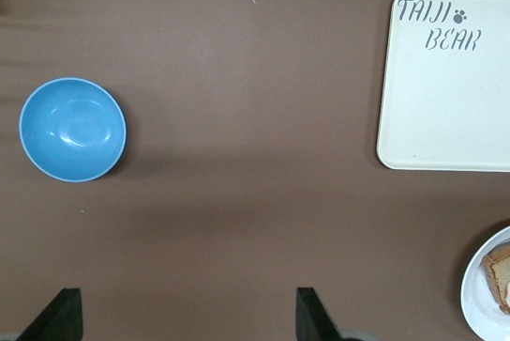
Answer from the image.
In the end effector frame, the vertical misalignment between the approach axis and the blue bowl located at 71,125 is 8 centimetres up.
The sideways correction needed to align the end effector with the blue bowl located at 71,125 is 19 centimetres left.
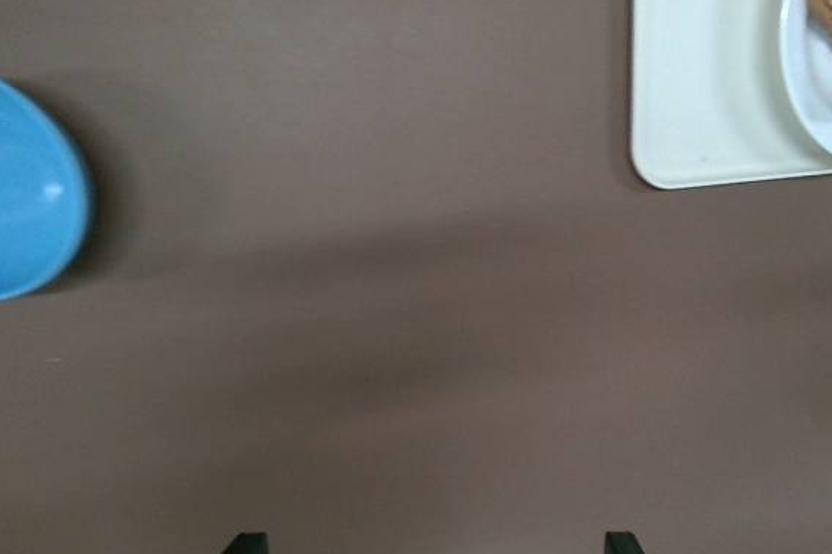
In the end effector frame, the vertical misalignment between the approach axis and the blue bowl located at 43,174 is 14 centimetres up.
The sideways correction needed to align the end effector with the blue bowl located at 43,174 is 26 centimetres left.
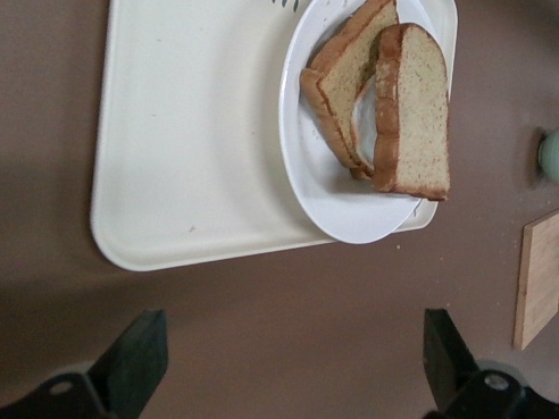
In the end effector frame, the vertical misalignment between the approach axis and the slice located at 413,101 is 9 centimetres up.
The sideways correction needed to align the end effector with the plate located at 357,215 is 4 centimetres right.
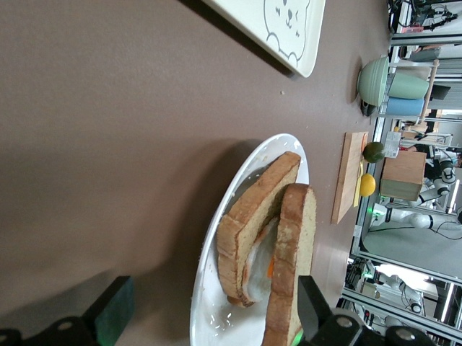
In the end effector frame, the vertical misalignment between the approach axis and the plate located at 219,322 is 7 centimetres down.
